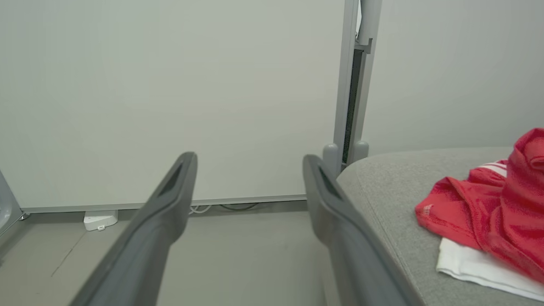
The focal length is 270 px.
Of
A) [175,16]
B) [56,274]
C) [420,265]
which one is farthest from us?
[56,274]

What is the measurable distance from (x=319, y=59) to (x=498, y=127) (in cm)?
54.5

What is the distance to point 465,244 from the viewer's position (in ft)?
0.880

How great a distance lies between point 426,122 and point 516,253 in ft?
1.869

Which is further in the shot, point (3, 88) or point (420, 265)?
point (3, 88)

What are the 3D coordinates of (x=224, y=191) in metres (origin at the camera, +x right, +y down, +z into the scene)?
(-0.139, 0.111, 0.775)

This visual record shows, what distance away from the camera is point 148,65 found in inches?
23.34

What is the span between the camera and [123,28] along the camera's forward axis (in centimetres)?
55.2

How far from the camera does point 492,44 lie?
0.641 m

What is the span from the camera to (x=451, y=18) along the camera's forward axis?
1.992 ft

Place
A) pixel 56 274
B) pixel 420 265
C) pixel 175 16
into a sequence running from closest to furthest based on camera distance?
pixel 420 265 → pixel 175 16 → pixel 56 274

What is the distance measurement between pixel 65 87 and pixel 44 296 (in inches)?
19.72

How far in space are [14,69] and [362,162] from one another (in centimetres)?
79.2

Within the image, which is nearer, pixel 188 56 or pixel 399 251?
pixel 399 251

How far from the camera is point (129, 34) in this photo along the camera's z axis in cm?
55.9

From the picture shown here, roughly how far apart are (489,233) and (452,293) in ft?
0.221

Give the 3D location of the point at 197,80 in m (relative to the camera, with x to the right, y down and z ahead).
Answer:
(-0.177, -0.171, 0.619)

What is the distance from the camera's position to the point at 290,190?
31.31 inches

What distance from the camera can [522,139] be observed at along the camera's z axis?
269 mm

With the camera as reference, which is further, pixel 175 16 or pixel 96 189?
pixel 96 189

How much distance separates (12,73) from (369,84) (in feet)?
2.816

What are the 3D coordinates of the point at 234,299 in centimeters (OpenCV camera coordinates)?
(-8.4, 32.6, 59.8)

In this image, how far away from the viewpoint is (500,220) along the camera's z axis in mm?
268
